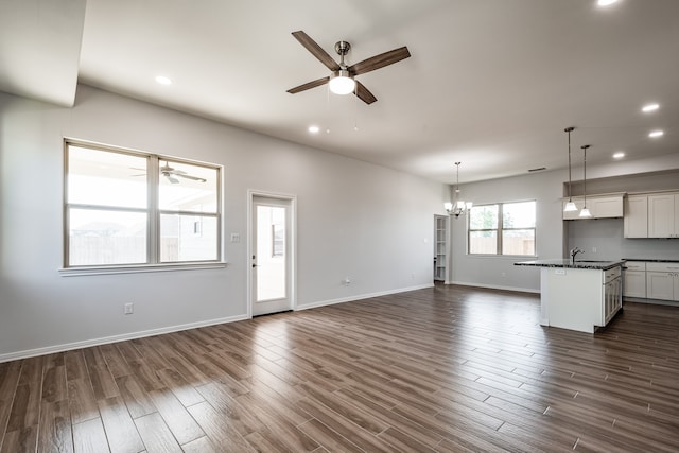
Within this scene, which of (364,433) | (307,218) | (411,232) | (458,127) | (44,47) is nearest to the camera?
(364,433)

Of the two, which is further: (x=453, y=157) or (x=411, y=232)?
(x=411, y=232)

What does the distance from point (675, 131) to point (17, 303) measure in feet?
30.3

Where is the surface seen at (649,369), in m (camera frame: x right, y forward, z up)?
(3.10, 3.09, -1.43)

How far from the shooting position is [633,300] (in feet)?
22.1

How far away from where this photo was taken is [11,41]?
2439 mm

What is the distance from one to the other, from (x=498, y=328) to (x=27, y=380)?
5.45 meters

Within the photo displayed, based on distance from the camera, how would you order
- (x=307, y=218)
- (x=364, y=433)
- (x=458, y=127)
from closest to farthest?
1. (x=364, y=433)
2. (x=458, y=127)
3. (x=307, y=218)

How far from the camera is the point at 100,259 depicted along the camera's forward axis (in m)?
3.82

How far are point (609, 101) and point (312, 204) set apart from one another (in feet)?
15.0

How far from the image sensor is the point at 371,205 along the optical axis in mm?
7141

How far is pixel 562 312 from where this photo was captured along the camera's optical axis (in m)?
4.58

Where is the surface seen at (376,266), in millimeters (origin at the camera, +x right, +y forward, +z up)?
(857, 7234, -944)

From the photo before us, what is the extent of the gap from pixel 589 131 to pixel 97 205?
718 centimetres

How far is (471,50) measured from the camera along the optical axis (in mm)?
2896

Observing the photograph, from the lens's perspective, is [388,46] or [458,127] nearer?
[388,46]

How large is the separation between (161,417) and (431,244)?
7.82 meters

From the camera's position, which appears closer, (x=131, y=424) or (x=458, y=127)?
(x=131, y=424)

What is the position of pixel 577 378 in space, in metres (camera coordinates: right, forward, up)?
(2.23, 2.89, -1.42)

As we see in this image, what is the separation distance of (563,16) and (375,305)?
16.7 feet

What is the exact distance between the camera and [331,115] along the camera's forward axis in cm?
443

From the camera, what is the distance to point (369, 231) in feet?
23.2

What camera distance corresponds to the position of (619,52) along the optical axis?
2.89 metres
